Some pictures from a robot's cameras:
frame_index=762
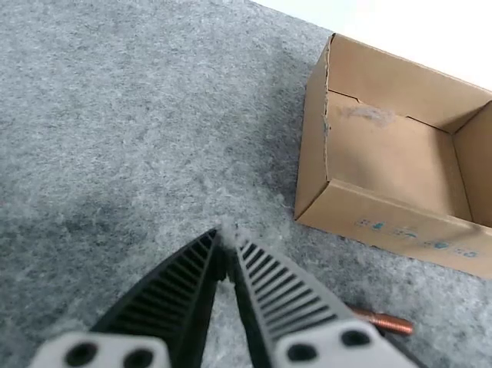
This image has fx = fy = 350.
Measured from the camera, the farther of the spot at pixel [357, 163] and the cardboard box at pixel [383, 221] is the spot at pixel [357, 163].
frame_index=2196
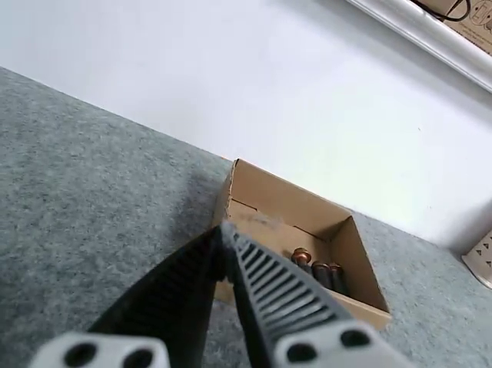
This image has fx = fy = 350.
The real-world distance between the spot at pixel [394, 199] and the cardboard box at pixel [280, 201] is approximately 9.4 inches.
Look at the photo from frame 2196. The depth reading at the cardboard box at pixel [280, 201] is 15.8 inches.
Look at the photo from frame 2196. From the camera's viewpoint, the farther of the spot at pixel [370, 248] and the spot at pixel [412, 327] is the spot at pixel [370, 248].
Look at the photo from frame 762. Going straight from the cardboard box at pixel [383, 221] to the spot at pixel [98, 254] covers 6.5 inches.
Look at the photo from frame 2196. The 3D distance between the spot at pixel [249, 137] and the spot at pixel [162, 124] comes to 4.6 inches.
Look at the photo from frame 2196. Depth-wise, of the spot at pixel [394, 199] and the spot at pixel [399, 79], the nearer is the spot at pixel [399, 79].
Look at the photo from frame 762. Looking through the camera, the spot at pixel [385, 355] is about 2.7 inches away.
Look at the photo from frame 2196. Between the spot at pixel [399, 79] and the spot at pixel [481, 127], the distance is 5.9 inches.
